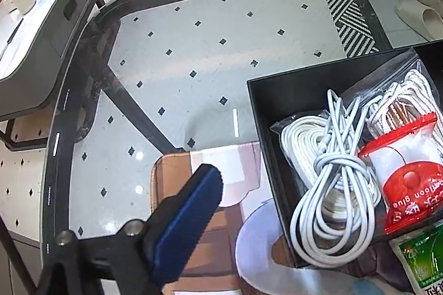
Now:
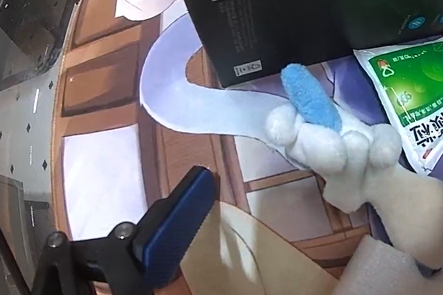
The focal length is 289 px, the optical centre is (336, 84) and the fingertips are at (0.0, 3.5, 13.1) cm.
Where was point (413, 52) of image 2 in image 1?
[429, 235]
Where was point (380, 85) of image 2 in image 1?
[406, 264]
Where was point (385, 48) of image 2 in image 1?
[410, 234]
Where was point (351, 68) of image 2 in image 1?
[387, 250]
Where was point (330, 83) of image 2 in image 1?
[373, 260]
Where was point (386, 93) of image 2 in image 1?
[410, 268]
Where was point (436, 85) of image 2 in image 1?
out of view
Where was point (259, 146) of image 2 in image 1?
out of view
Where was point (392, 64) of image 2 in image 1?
[414, 248]
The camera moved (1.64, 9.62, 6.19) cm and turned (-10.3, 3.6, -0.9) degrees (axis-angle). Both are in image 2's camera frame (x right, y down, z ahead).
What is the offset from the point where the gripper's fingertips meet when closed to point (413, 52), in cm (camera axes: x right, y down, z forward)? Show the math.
Match in image 1: (429, 235)
Lens distortion: too large to triangulate
Estimated depth ~ 14.7 cm
Right of the camera = (x - centre x) * depth / focal length = (413 - 336) * 14.7 / 289 = 3.9 cm
Down from the camera = (y - centre y) * depth / focal length = (52 - 84) * 14.7 / 289 = -1.6 cm
Offset = (right, down, depth) - fingertips = (3.9, -1.6, 14.7) - (0.0, 3.5, 13.1) = (3.9, -5.1, 1.6) cm
Between the fingers? no
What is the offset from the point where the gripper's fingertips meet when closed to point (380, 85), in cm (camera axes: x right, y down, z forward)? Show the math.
Match in image 1: (406, 264)
Lens distortion: too large to triangulate
Estimated depth ~ 13.8 cm
Right of the camera = (x - centre x) * depth / focal length = (380 - 336) * 13.8 / 289 = 2.1 cm
Down from the camera = (y - centre y) * depth / focal length = (85 - 84) * 13.8 / 289 = 0.0 cm
Offset = (right, down, depth) - fingertips = (2.1, 0.0, 13.8) - (0.0, 3.5, 13.1) = (2.1, -3.5, 0.7) cm
Between the fingers? no
